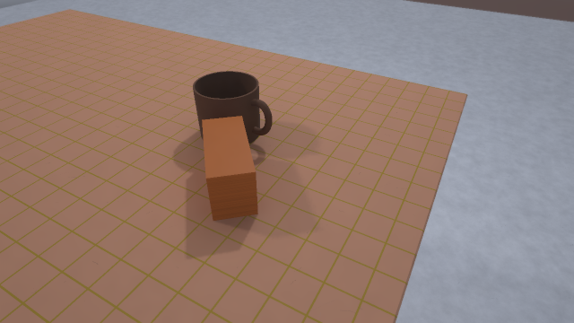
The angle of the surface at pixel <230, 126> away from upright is 90 deg.
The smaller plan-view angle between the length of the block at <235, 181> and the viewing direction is 13 deg.
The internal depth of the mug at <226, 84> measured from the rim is 6.9 centimetres.
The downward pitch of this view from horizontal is 37 deg.
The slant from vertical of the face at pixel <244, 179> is 0 deg.
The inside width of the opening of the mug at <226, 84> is 8.4 centimetres.
